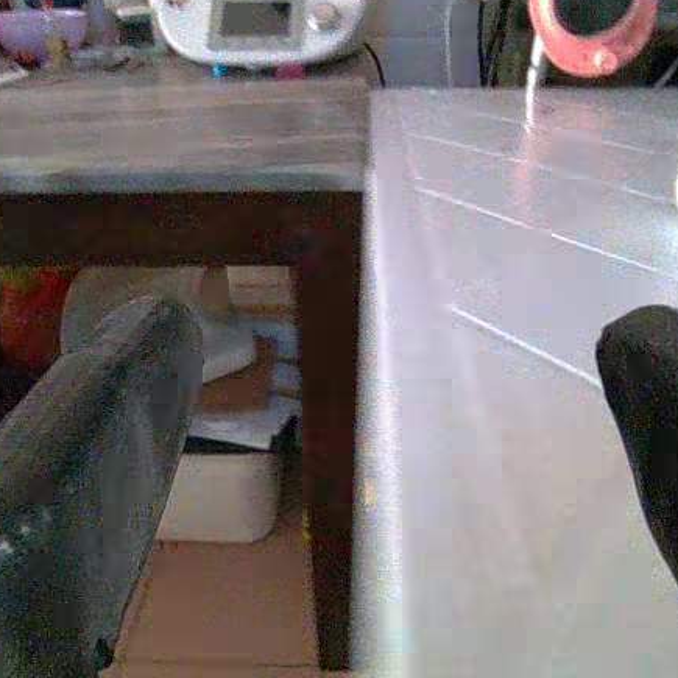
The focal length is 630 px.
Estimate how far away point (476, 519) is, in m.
0.170
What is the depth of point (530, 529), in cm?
16.6
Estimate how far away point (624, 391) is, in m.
0.094
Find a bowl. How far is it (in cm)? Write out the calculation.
Location: (21, 31)
Endpoints: (36, 10), (36, 61)
Span in pixels = 61 - 10 = 51 px
Physical span: about 7.3 cm
Depth = focal length * physical span / span in pixels = 630 * 7.3 / 51 = 90.2 cm
